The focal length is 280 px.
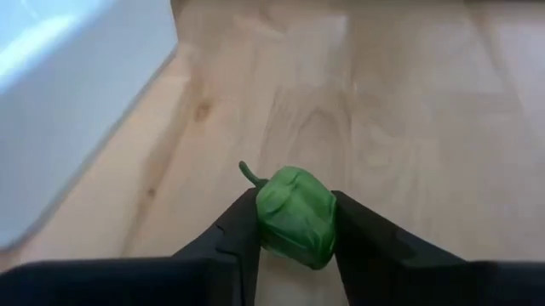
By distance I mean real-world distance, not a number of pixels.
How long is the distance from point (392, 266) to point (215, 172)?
0.320ft

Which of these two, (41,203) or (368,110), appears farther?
(368,110)

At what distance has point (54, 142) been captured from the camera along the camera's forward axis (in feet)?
0.398

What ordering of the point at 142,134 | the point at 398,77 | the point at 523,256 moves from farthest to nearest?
the point at 398,77
the point at 142,134
the point at 523,256

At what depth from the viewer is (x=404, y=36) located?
20.6 centimetres

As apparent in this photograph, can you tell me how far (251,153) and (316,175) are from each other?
0.117 ft

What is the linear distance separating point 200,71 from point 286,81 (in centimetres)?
6.0

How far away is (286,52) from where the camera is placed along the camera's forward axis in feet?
0.655

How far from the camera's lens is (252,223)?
7.8 cm

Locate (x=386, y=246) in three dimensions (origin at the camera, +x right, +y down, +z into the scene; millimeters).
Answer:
(27, 22, 65)

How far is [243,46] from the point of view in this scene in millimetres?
206

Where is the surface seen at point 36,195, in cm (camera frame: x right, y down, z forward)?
(-10.5, 1.8, 12.0)

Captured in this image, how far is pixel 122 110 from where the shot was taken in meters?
0.159

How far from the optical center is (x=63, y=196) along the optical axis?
13.4 cm

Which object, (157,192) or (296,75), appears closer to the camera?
(157,192)

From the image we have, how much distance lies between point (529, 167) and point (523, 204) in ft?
0.080

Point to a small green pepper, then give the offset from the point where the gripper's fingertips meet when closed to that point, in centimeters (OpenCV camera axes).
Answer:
(295, 215), offset (-0.4, 0.1, -2.2)

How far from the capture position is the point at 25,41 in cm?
10.4
